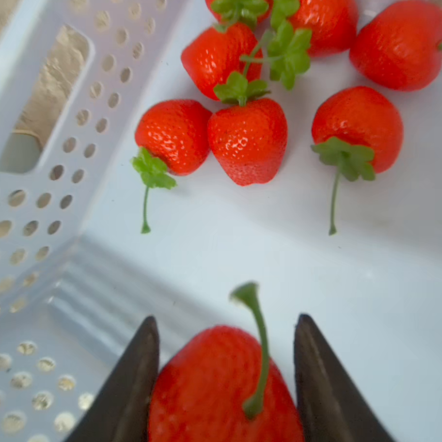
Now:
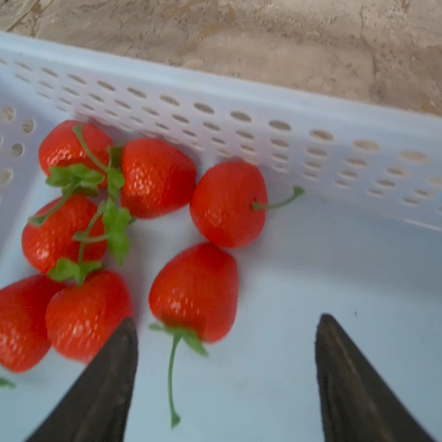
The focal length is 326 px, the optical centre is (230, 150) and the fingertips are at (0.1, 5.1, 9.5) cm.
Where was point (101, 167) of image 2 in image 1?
out of view
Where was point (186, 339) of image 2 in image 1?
[353, 163]
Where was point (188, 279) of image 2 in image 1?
[364, 105]
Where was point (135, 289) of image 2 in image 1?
[291, 123]
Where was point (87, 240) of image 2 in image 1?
[255, 61]
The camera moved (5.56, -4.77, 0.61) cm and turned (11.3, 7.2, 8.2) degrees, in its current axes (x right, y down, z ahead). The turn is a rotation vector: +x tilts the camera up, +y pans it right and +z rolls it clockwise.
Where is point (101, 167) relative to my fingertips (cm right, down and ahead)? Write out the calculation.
In image 1: out of view, so can't triangulate
Depth ~ 16.5 cm
Right of the camera = (x - centre x) * depth / focal length = (101 - 230) * 16.5 / 326 = -6.5 cm
Down from the camera = (y - centre y) * depth / focal length = (167 - 150) * 16.5 / 326 = 0.9 cm
Offset = (right, down, depth) - fingertips = (-6.5, 0.9, 16.5) - (0.1, 5.1, 9.5) = (-6.6, -4.2, 7.0) cm
Is that point where the fingertips would close? no
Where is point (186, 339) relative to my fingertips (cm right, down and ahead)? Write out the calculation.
In image 1: (353, 163)
Lens distortion: small
With the camera's turn undone = (353, 163) rotated by (-11.3, -7.2, -8.2) degrees = (315, 212)
Disparity in x = 315 - 186 = 129 px
Pixels from centre = 315 - 230 = 85 px
Depth = (focal length * move right - pixels from centre * move ahead) / disparity = (326 * 5.56 - 85 * 0.61) / 129 = (1812.56 - 51.85) / 129 = 1760.71 / 129 = 13.6 cm
Right of the camera ~ -1.8 cm
Down from the camera ~ 7.3 cm
Offset = (right, down, depth) - fingertips = (-1.8, 7.3, 13.6) - (0.1, 5.1, 9.5) = (-1.9, 2.2, 4.1) cm
Is that point where the fingertips would close? no
